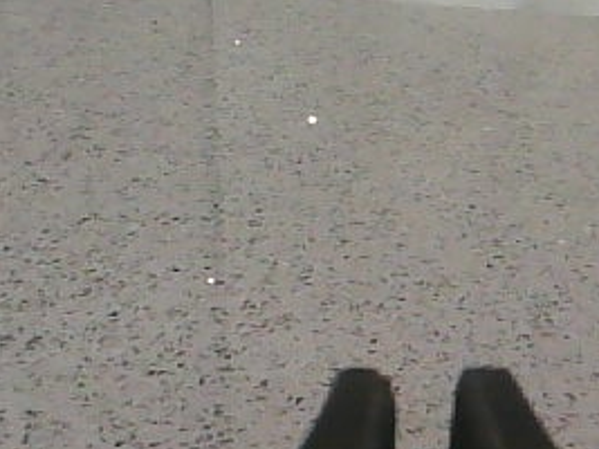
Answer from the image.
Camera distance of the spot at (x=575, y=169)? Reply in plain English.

The depth of the spot at (x=575, y=169) is 41.2cm.

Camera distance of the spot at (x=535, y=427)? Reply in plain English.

The depth of the spot at (x=535, y=427) is 9.9cm.

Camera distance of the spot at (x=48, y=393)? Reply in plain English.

The depth of the spot at (x=48, y=393) is 28.6cm.

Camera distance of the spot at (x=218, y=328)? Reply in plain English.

The depth of the spot at (x=218, y=328) is 31.1cm.

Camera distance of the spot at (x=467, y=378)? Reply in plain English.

The depth of the spot at (x=467, y=378) is 11.1cm.

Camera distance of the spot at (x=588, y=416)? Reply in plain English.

The depth of the spot at (x=588, y=416) is 27.6cm.

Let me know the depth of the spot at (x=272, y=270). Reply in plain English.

The spot at (x=272, y=270) appears at a camera distance of 34.0cm.

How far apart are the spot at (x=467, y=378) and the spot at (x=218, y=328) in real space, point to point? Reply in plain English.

The real-world distance between the spot at (x=467, y=378) and the spot at (x=218, y=328) is approximately 20.4cm.

